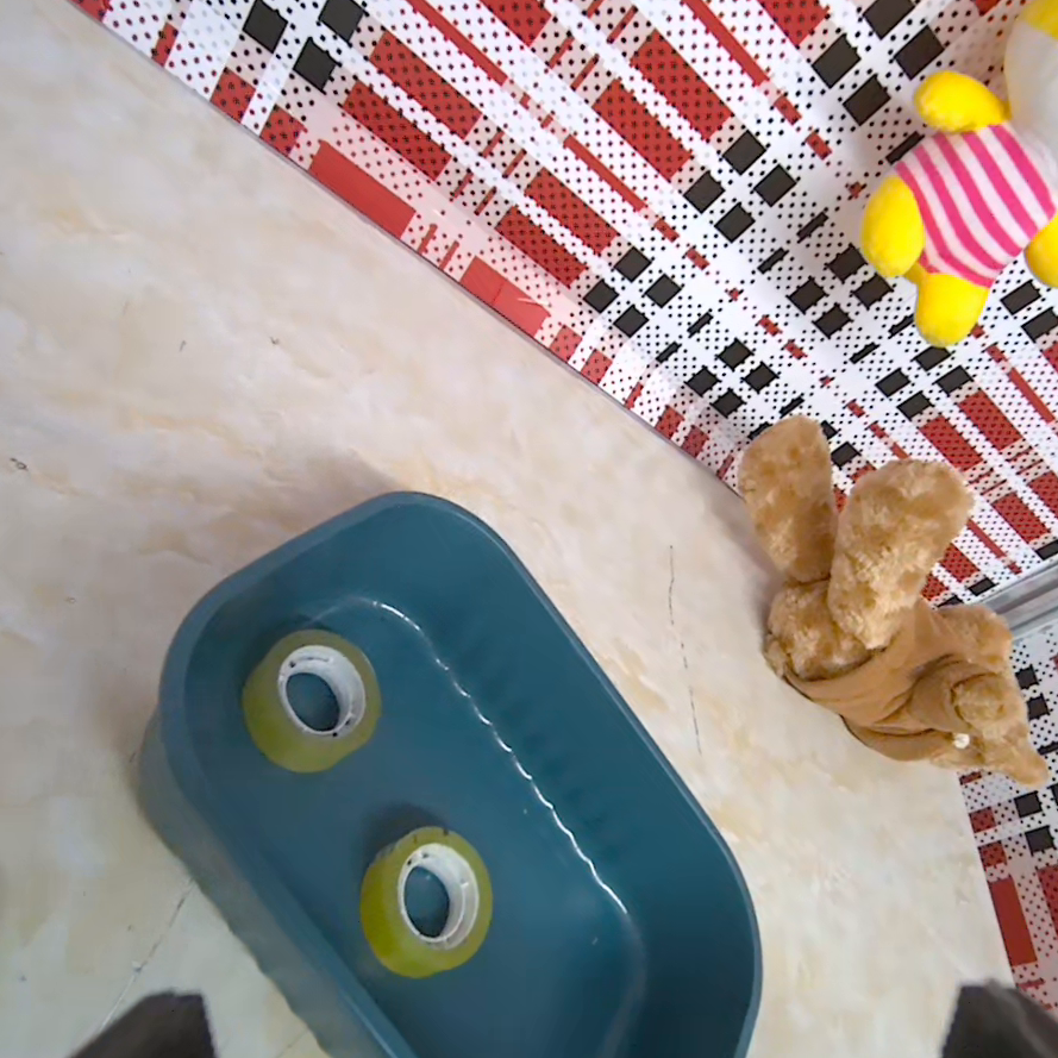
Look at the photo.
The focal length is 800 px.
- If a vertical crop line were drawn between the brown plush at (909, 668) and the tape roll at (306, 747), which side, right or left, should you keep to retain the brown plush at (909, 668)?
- right
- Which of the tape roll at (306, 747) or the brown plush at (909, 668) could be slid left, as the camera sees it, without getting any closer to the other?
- the tape roll
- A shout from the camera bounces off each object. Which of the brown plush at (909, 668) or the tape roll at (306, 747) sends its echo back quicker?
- the tape roll
